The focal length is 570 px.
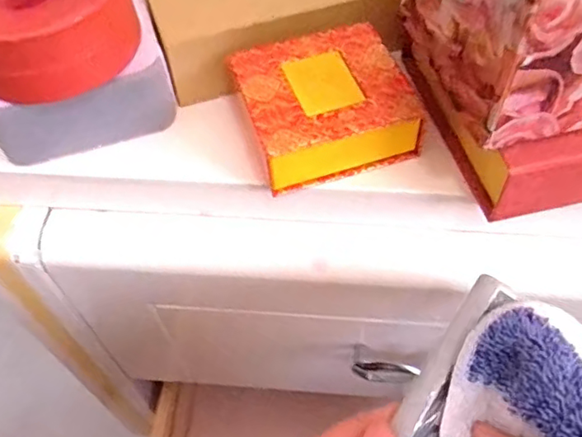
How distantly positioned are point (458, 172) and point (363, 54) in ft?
0.25

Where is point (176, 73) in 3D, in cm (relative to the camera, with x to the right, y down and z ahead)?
(-6.1, -7.7, 30.5)

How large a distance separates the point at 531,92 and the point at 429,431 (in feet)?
0.45

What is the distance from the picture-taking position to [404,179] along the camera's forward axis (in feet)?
0.95

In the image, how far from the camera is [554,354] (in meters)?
0.21

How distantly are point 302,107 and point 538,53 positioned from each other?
0.353ft

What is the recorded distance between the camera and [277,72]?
28.6 centimetres

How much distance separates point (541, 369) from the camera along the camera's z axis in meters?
0.20

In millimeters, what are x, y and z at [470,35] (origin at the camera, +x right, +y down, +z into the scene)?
(70, -72, 224)

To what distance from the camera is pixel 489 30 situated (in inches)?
8.26

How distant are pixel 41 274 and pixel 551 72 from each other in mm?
277

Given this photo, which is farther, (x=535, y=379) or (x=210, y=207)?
(x=210, y=207)

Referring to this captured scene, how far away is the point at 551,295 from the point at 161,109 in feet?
0.74

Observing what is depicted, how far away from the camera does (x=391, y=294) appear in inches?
12.25

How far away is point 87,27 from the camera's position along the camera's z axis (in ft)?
0.81

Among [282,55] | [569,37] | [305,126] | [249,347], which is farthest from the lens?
[249,347]

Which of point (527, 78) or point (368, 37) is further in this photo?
point (368, 37)

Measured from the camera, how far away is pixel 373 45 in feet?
0.96

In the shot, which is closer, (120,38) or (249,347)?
(120,38)

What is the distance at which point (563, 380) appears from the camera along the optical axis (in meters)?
0.20

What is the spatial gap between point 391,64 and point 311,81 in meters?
0.04

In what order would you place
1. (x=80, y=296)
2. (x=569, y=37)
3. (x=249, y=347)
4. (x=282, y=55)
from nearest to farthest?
(x=569, y=37) < (x=282, y=55) < (x=80, y=296) < (x=249, y=347)

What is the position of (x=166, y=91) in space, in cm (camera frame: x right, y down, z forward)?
(-6.4, -6.5, 29.5)
